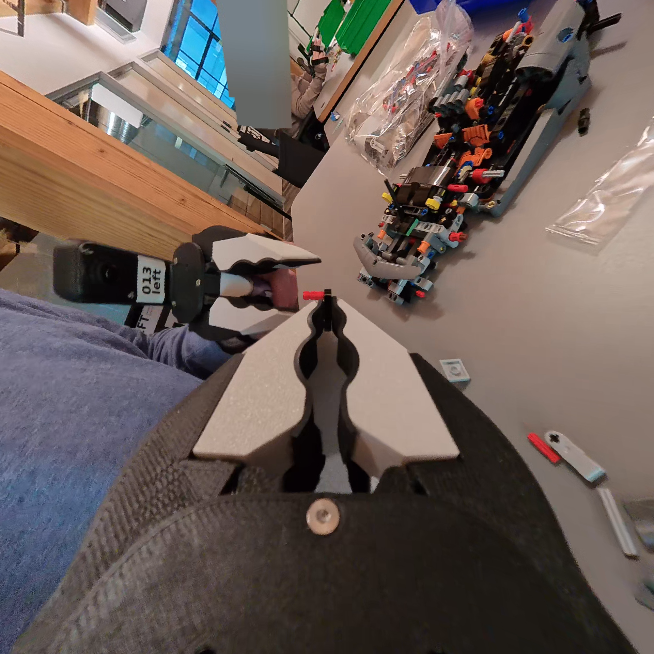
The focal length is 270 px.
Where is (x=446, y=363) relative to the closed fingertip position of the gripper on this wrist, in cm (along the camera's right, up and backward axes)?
(8.5, -4.1, -4.3)

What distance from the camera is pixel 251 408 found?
74 mm

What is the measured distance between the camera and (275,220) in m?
4.07

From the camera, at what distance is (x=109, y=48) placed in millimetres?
3407

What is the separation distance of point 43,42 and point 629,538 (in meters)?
4.80

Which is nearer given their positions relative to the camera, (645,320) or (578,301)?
(645,320)

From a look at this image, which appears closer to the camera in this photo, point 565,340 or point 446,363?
point 565,340

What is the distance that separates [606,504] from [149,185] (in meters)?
0.74

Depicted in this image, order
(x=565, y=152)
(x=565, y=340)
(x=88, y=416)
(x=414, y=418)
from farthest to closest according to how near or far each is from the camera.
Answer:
(x=88, y=416)
(x=565, y=152)
(x=565, y=340)
(x=414, y=418)

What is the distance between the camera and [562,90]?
0.19 metres

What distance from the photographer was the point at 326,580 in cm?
4.2

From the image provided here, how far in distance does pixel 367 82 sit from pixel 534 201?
1.42 m

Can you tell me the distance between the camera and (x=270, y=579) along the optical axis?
0.138 feet

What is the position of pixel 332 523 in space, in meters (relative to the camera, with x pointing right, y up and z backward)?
(0.001, -0.037, -0.052)

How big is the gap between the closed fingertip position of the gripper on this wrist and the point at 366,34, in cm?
181.8

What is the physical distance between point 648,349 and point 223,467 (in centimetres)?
18.9

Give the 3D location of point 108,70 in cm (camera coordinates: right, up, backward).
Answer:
(-250.3, 294.1, -314.8)

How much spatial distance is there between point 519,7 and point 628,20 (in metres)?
0.14

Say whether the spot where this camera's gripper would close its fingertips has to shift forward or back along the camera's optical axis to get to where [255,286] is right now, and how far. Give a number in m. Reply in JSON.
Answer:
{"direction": "forward", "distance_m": 0.116}

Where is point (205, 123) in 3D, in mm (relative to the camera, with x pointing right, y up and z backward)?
(-1836, 3063, -4136)

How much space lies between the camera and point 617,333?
140 millimetres

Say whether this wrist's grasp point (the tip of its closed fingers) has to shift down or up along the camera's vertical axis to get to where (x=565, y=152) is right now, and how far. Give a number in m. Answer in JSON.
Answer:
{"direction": "up", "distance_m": 0.106}

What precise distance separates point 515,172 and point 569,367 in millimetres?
145

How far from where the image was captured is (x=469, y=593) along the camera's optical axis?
4.1 centimetres

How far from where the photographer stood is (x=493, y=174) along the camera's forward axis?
20.0 centimetres

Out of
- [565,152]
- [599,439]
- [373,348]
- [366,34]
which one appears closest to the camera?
[373,348]

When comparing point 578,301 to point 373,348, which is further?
point 578,301
